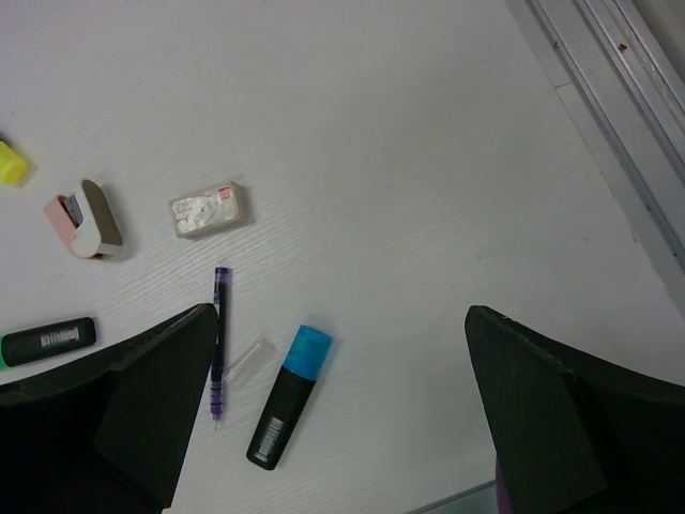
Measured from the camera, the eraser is 317 mm away.
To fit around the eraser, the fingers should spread 30 mm.
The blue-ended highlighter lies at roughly 295 mm from the camera.
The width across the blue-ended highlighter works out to 25 mm.
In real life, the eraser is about 55 mm long.
